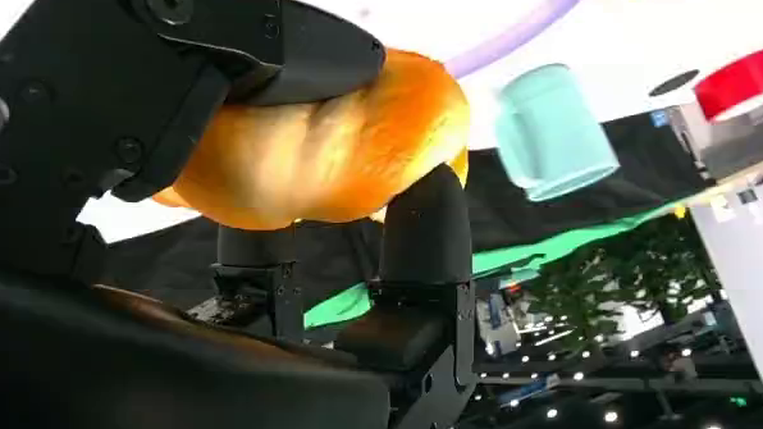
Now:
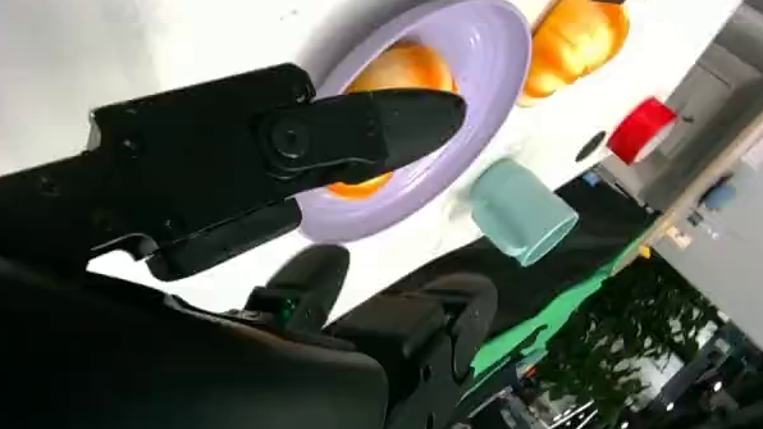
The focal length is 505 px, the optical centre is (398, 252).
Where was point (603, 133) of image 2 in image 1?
[695, 73]
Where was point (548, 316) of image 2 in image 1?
[549, 247]
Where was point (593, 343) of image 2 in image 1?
[589, 276]
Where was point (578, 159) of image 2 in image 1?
[652, 93]
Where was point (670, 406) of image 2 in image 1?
[634, 353]
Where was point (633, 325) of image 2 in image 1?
[634, 274]
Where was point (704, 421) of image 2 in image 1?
[658, 377]
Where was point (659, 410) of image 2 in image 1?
[623, 353]
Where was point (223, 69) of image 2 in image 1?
out of view
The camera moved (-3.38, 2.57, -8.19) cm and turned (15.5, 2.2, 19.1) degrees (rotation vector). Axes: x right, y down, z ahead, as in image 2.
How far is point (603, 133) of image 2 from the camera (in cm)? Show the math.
In image 1: (695, 73)
Lens distortion: small
Corrected for the turn = (695, 73) rotated by (-15.5, -2.2, -19.1) degrees = (603, 142)
Disparity in y = 142 - 133 = 9 px, too small to triangulate
Depth: about 70.1 cm
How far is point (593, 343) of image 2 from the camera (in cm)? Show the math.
In image 1: (589, 276)
Lens distortion: small
Corrected for the turn = (589, 276) rotated by (-15.5, -2.2, -19.1) degrees = (593, 350)
Disparity in y = 350 - 343 = 7 px, too small to triangulate
Depth: about 416.0 cm
